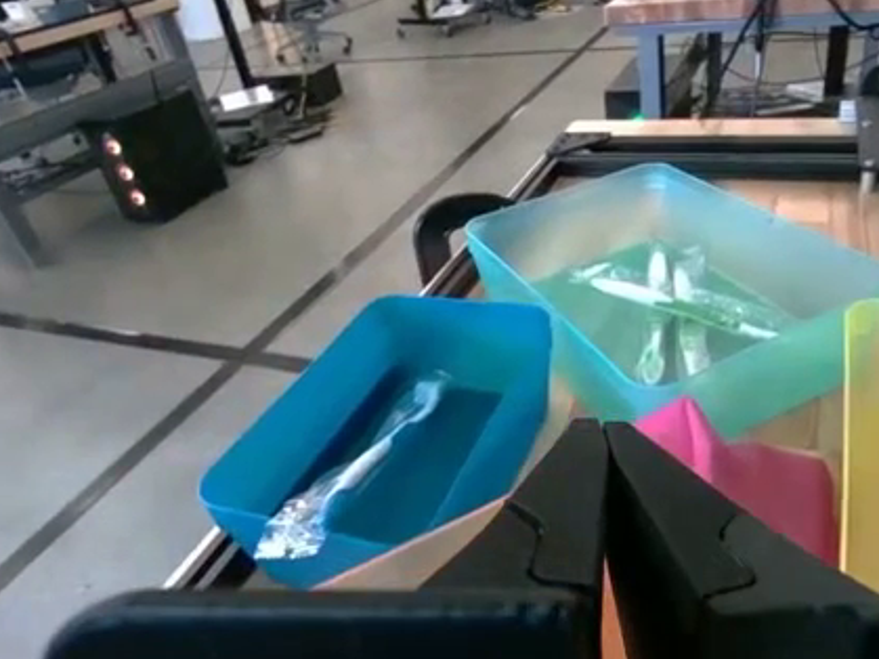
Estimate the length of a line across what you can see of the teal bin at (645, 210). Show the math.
Physical size ~ 28.6 cm
Edge pixels: (475, 221), (839, 382)
Size in the image = sqrt((839 - 475)**2 + (382 - 221)**2) = 398 px
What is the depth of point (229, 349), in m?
2.20
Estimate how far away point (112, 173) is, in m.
3.14
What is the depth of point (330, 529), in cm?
29.4
